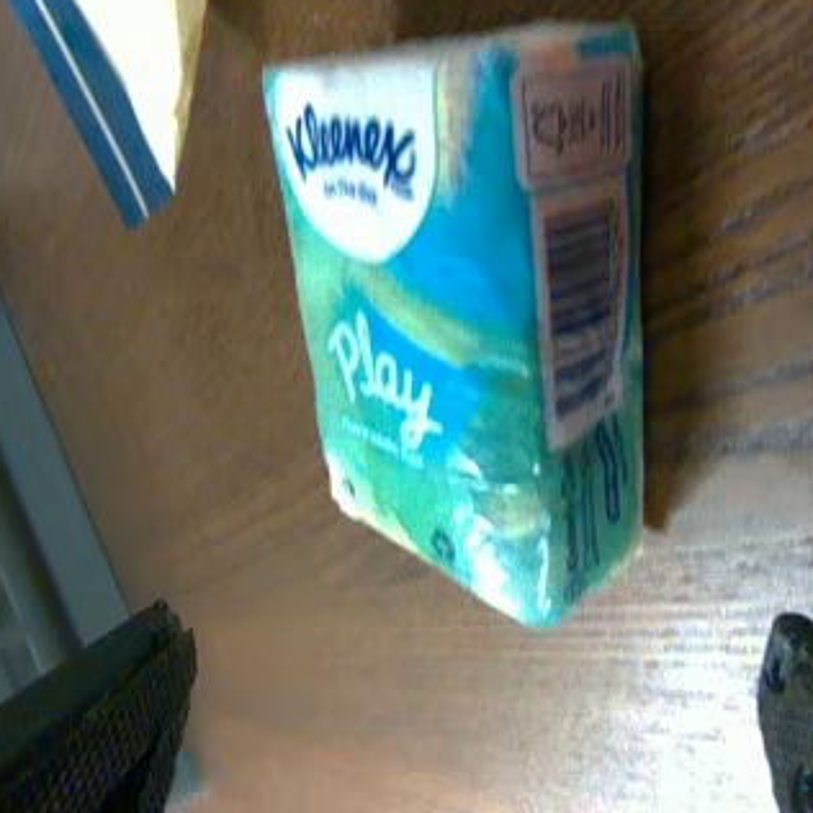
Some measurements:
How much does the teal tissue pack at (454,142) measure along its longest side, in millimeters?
76
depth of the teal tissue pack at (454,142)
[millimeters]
93
